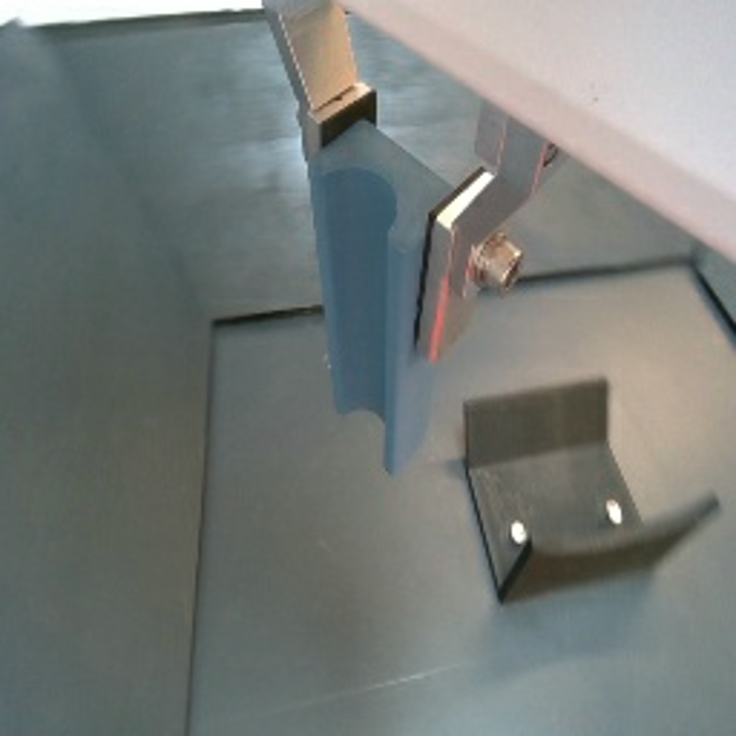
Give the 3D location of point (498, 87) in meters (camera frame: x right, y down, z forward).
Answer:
(0.023, -0.035, 0.074)

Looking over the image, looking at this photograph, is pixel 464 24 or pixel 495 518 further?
pixel 495 518

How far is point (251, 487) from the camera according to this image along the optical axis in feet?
1.152

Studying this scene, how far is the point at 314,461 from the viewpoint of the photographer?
36.2 cm

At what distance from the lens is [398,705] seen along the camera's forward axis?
281 mm

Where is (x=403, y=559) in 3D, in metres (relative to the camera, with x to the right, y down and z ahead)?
(0.032, 0.102, 0.326)

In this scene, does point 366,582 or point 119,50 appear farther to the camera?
point 119,50

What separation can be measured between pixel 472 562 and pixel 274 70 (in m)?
0.357

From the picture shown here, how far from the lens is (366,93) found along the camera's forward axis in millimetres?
134

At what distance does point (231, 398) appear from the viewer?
15.36 inches

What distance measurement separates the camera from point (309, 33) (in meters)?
0.119

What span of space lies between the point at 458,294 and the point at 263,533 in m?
0.260

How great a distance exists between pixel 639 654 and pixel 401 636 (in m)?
0.159

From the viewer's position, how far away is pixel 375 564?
1.062 feet

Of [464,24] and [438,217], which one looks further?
[438,217]

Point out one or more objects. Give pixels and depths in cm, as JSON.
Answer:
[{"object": "fixture", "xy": [570, 490], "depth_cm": 34.4}]

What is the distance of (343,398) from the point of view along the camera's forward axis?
19.7cm

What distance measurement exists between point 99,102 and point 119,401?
0.218 m
